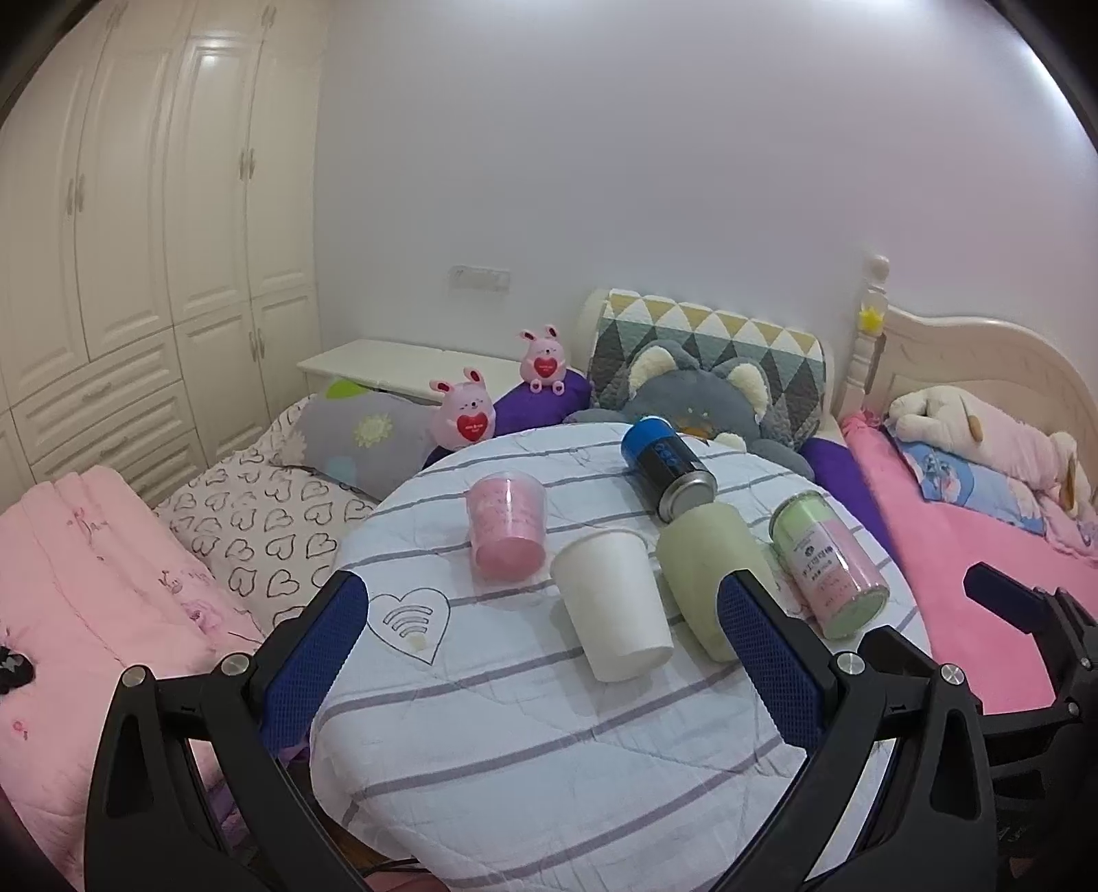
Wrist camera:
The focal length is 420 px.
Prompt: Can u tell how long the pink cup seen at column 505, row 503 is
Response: ~3.4 inches

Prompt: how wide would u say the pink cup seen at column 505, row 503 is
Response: ~2.2 inches

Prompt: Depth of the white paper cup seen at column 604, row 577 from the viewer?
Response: ~10.1 inches

